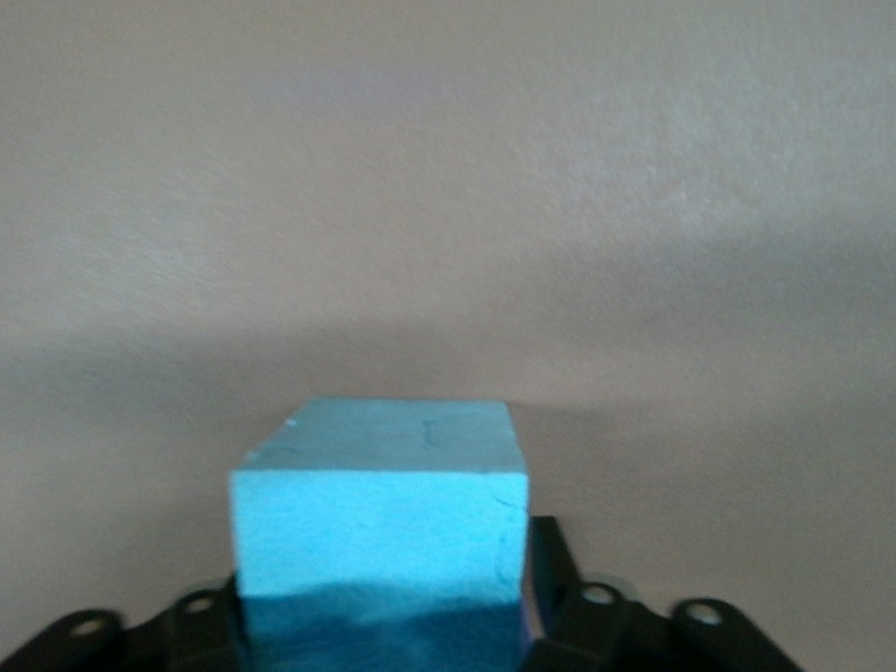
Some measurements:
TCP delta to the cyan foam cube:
0.4 centimeters left / 3.0 centimeters up / 5.2 centimeters back
